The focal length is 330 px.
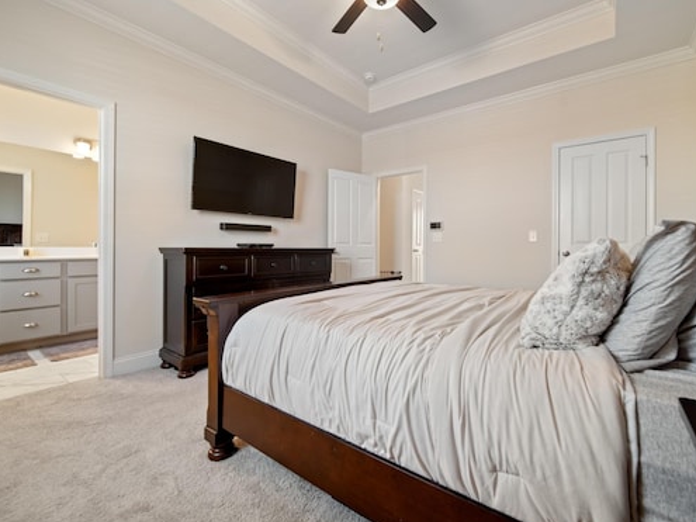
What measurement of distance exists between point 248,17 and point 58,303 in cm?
350

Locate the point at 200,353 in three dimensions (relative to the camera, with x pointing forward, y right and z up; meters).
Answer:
(2.81, -1.16, -0.74)

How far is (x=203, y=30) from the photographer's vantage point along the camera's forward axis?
277 centimetres

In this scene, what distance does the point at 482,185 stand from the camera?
380cm

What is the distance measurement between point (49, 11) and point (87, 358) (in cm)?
282

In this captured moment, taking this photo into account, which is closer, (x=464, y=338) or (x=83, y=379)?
(x=464, y=338)

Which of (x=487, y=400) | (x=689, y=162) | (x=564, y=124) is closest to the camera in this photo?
(x=487, y=400)

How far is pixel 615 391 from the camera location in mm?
712

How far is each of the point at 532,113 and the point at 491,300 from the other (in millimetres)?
2738

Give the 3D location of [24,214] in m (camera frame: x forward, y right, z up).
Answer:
(4.45, -3.90, 0.57)

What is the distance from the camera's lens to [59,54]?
8.32 feet

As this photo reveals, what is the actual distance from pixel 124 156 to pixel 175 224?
64 cm

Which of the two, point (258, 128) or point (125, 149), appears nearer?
point (125, 149)

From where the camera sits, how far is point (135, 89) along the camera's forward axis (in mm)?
2870

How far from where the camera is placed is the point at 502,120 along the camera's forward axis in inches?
143

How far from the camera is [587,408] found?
0.72 metres

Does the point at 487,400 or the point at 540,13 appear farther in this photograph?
the point at 540,13

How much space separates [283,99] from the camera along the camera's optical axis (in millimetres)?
3905

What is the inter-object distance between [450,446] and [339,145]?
436cm

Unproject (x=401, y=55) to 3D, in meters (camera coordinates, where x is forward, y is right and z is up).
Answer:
(3.40, 0.58, 2.14)

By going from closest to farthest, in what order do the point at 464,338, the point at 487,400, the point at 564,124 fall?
the point at 487,400 → the point at 464,338 → the point at 564,124

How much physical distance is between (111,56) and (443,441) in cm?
347

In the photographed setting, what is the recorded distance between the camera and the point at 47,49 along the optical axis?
2.49m
